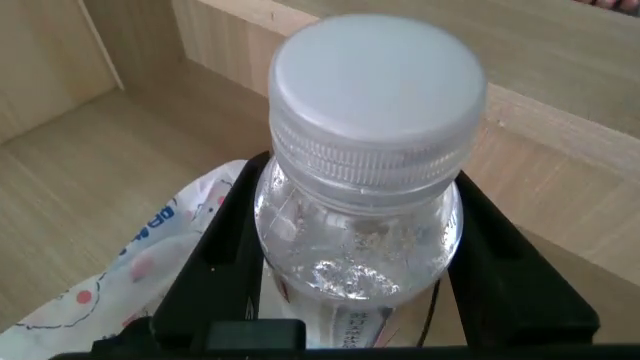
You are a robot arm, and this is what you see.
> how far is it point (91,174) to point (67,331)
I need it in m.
0.250
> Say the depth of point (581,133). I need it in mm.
194
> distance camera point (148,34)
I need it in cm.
58.6
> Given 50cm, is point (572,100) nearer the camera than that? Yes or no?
yes
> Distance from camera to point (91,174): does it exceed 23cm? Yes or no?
yes
